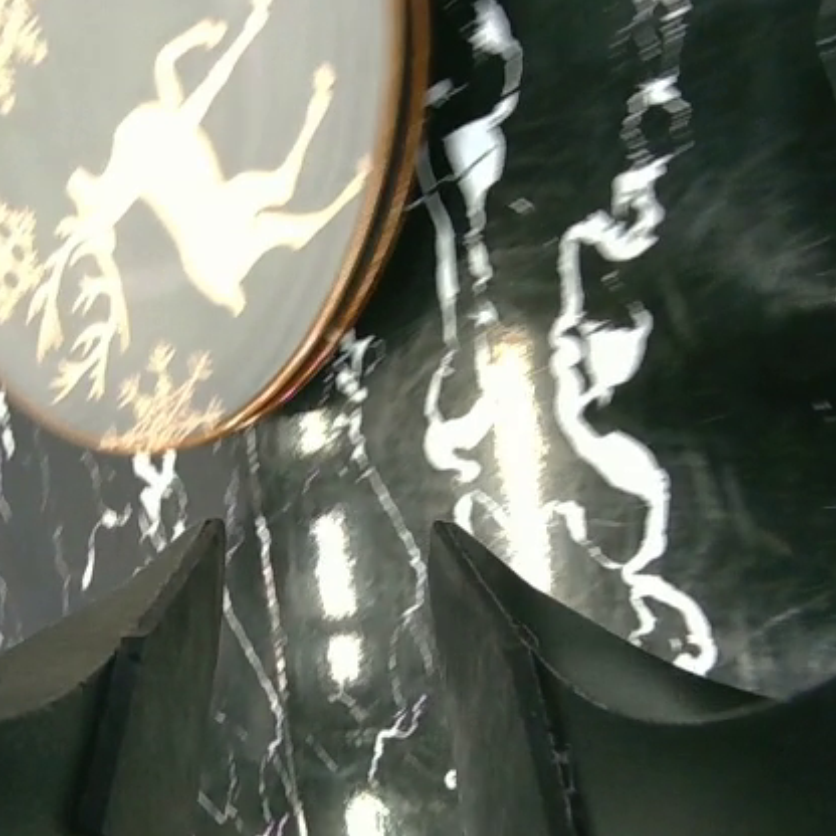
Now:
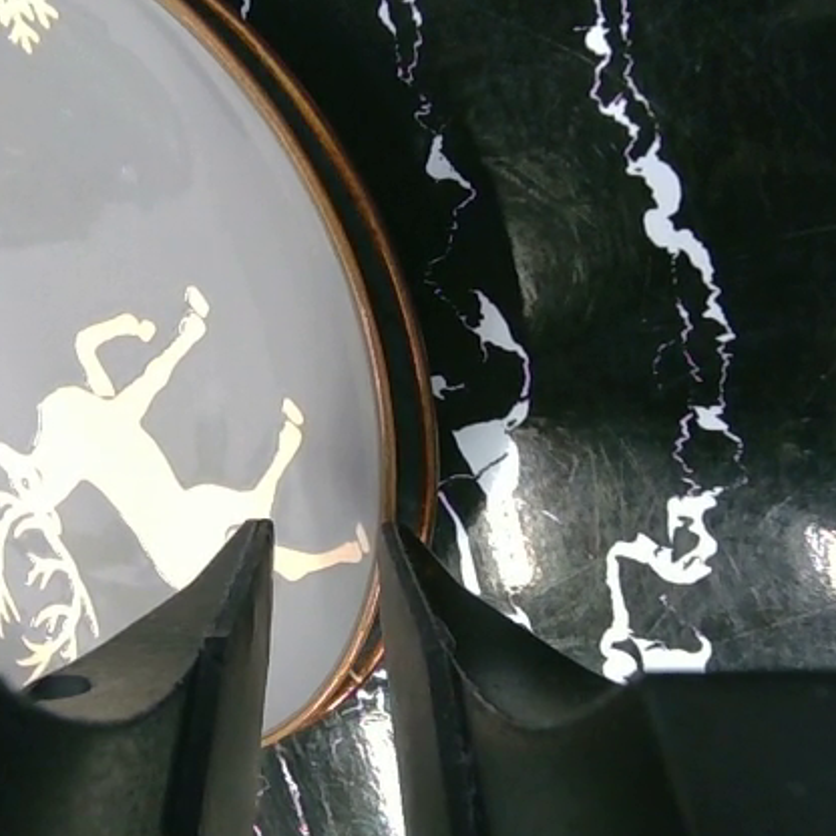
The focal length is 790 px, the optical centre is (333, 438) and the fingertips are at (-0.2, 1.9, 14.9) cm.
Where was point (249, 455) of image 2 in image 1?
[282, 133]
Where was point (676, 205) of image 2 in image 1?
out of view
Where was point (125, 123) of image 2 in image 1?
out of view
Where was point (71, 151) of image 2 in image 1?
out of view
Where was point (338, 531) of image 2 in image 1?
[344, 177]
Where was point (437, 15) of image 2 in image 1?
out of view
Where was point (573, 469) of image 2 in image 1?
[541, 159]
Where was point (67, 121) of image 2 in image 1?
out of view
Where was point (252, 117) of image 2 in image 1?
out of view
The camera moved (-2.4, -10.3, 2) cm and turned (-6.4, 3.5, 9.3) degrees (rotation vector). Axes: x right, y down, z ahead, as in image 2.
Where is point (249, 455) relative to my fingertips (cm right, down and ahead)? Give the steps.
Match in image 1: (282, 133)
Lens distortion: small
Without the rotation = (282, 133) rotated by (6.4, -3.5, -9.3) degrees = (170, 41)
Parallax in y = 41 - 455 = -414 px
Pixels from centre = 41 - 438 = -397 px
Depth = (focal length * move down - pixels from centre * move ahead) / parallax = (790 * (-10.3) - (-397) * 2) / (-414) = (-8137 - (-794)) / (-414) = -7343 / (-414) = 17.7 cm
Right of the camera = (x - centre x) * depth / focal length = (249 - 333) * 17.7 / 790 = -1.9 cm
Down from the camera = (y - centre y) * depth / focal length = (455 - 438) * 17.7 / 790 = 0.4 cm
Offset = (right, down, depth) - fingertips = (-1.9, 0.4, 17.7) - (-0.2, 1.9, 14.9) = (-1.7, -1.5, 2.8) cm
Between the fingers? no
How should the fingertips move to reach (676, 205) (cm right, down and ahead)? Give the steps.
Match in image 1: out of view, so can't triangulate
Depth by eye: about 13.8 cm
Right of the camera = (x - centre x) * depth / focal length = (676 - 333) * 13.8 / 790 = 6.0 cm
Down from the camera = (y - centre y) * depth / focal length = (205 - 438) * 13.8 / 790 = -4.1 cm
Offset = (right, down, depth) - fingertips = (6.0, -4.1, 13.8) - (-0.2, 1.9, 14.9) = (6.2, -6.0, -1.1) cm
Between the fingers? no
